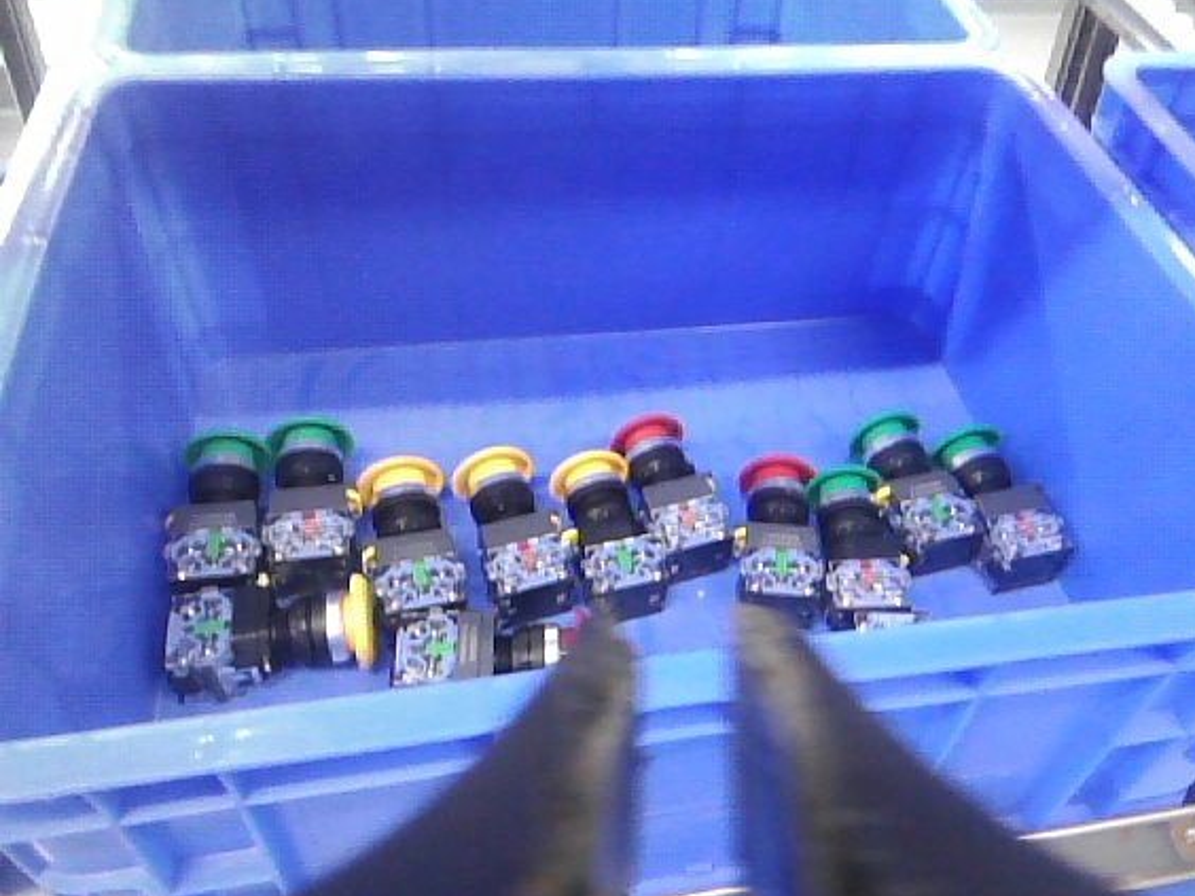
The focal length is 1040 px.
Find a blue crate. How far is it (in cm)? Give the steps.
Position in the image: (149, 15)
Endpoints: (104, 19), (984, 19)
Apparent span = 984 - 104 = 880 px
True span ~ 42.3 cm
Depth = focal length * true span / apparent span = 1040 * 42.3 / 880 = 50.0 cm
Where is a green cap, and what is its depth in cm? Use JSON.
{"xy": [840, 479], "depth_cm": 49.0}
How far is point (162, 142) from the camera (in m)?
0.450
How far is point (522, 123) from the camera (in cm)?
47.7
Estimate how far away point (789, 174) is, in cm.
52.8
